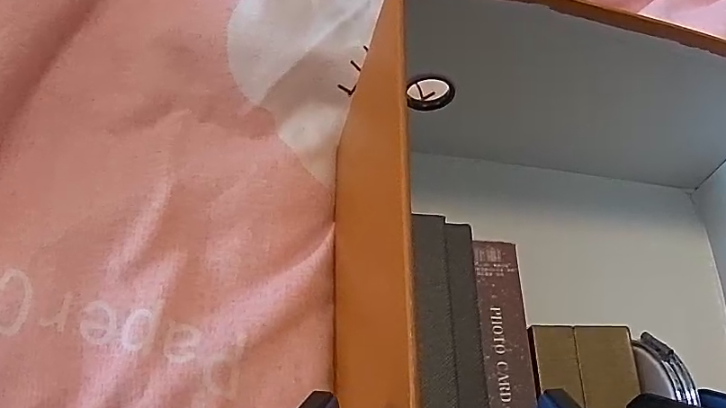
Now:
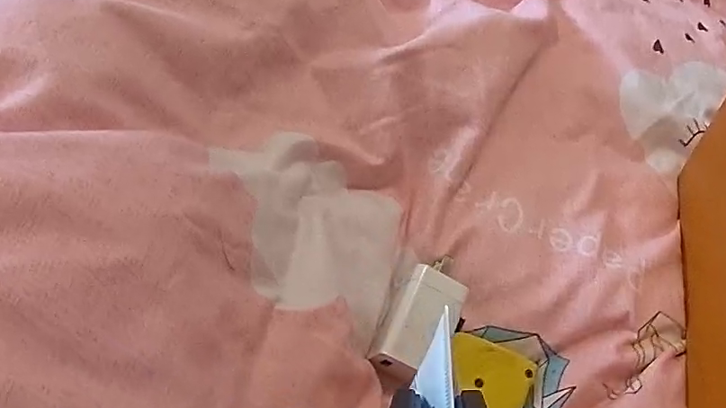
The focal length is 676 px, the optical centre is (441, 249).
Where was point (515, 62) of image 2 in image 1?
[29, 30]
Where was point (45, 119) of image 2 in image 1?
out of view
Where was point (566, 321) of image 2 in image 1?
out of view
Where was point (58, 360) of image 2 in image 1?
out of view
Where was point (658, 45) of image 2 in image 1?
out of view
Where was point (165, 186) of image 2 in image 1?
out of view
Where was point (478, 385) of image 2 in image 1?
out of view
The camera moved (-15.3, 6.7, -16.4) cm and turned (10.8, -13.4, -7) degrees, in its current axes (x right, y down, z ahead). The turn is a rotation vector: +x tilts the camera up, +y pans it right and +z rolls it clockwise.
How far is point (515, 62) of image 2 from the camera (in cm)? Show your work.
In image 1: (29, 30)
Lens distortion: too large to triangulate
Depth ≈ 44.5 cm
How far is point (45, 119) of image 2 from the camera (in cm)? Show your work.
In image 1: out of view, so can't triangulate
Depth ≈ 23.9 cm
